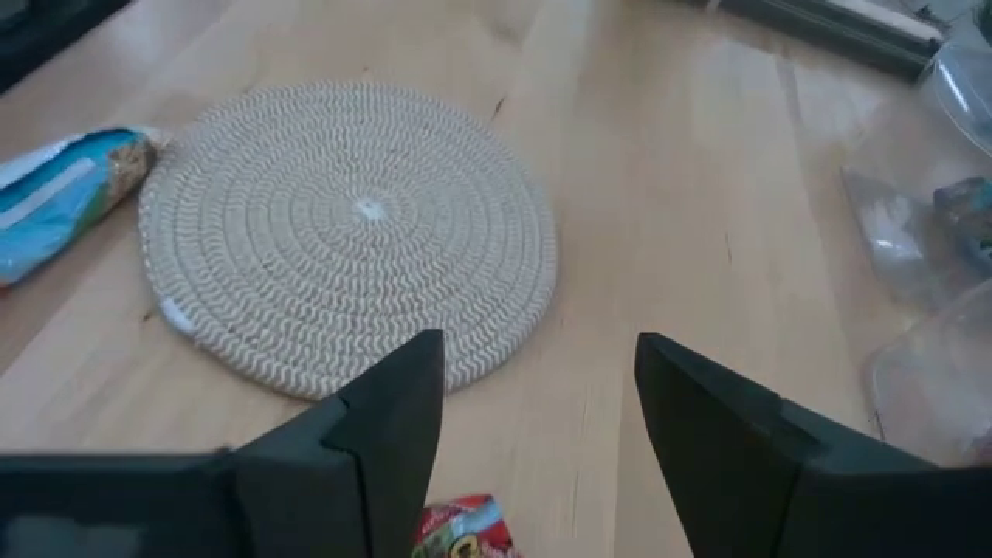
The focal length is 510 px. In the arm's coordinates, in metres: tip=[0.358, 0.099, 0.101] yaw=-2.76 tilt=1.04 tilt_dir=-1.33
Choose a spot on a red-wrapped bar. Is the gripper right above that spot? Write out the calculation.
Red-wrapped bar: pixel (461, 529)
Spot straight below the gripper: (454, 497)
Gap right in the picture ≈ -0.001 m
Gap up in the picture ≈ -0.015 m
Picture right, in the arm's axes = (cos(yaw), sin(yaw)) = (cos(-2.76), sin(-2.76)) = (-0.928, -0.372)
Picture up, in the arm's axes = (-sin(yaw), cos(yaw)) = (0.372, -0.928)
Move = gap right · picture right + gap up · picture up = -0.001 · (-0.928, -0.372) + (-0.015) · (0.372, -0.928) = (-0.005, 0.014) m
New position = tip + move = (0.358, 0.099) + (-0.005, 0.014) = (0.353, 0.113) m
Length of the move = √((-0.005)² + 0.014²) = 0.015 m
Lined up (within 0.02 m)? 0.015 < 0.02, so yes
